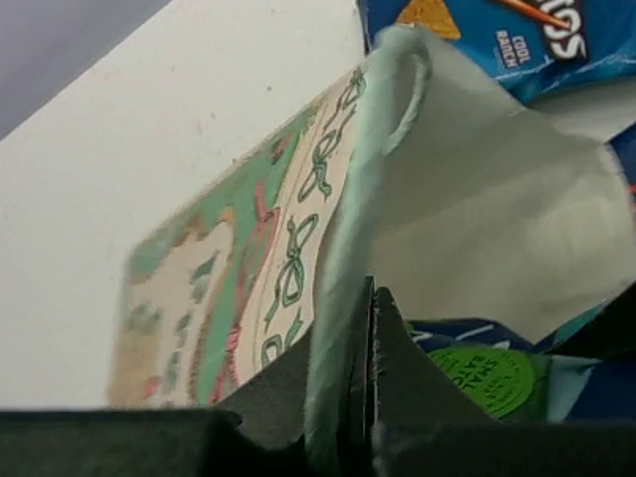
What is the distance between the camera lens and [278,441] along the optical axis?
72 mm

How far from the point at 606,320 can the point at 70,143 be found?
55.5 cm

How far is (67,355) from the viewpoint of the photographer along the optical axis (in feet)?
1.722

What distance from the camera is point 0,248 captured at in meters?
0.594

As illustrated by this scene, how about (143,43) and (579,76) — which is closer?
(579,76)

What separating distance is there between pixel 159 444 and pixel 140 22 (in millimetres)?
644

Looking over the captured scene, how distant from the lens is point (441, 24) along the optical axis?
0.414 meters

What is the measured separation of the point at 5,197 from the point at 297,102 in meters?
0.301

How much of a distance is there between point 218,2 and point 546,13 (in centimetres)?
32.2

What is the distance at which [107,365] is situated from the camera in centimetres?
50.6

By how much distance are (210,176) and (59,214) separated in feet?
0.504

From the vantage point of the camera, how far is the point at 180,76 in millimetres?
575

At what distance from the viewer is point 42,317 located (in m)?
0.548

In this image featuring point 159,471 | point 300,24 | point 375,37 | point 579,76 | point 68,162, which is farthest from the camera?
point 68,162

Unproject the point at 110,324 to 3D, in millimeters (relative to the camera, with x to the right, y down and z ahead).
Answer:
(-165, 68, 519)

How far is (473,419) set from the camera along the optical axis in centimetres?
8.1

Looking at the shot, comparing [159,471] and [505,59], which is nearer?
[159,471]

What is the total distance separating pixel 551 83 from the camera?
1.231 ft

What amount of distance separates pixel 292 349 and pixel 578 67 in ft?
1.085

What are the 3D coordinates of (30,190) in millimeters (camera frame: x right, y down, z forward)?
(-263, -44, 603)

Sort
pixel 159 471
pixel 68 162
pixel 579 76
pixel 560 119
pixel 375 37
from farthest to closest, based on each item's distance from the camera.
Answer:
1. pixel 68 162
2. pixel 375 37
3. pixel 560 119
4. pixel 579 76
5. pixel 159 471

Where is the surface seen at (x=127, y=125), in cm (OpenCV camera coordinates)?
(-17.1, -10.2, 58.1)

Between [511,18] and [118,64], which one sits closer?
[511,18]
